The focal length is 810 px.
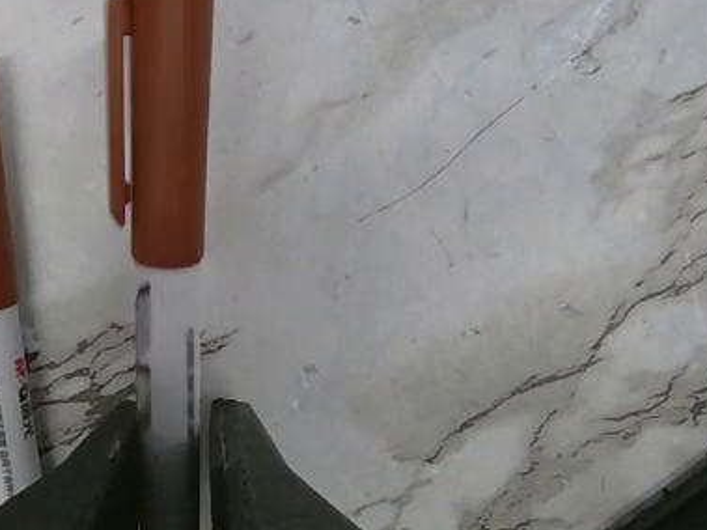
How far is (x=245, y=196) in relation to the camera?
0.145 m

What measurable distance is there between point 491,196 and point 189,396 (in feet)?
0.213

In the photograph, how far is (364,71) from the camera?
14.6cm

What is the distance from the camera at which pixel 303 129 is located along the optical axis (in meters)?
0.145

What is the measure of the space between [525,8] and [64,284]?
94mm

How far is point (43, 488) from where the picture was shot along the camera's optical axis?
94mm

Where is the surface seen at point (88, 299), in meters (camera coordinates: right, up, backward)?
(-0.049, -0.006, -0.143)

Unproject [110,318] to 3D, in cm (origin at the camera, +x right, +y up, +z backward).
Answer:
(-4.5, -1.0, -14.4)

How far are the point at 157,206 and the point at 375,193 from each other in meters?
0.039

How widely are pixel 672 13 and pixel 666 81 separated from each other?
0.44 inches

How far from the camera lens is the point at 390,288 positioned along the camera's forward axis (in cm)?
15.2

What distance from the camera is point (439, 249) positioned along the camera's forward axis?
0.500 feet

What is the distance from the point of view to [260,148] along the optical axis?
144 mm

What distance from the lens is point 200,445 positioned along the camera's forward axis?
14.4cm

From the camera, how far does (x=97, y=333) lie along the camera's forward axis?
0.144 m

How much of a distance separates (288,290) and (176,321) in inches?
0.87

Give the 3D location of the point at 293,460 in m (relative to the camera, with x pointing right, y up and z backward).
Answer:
(-0.012, -0.038, -0.154)

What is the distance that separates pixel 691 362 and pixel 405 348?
54 millimetres
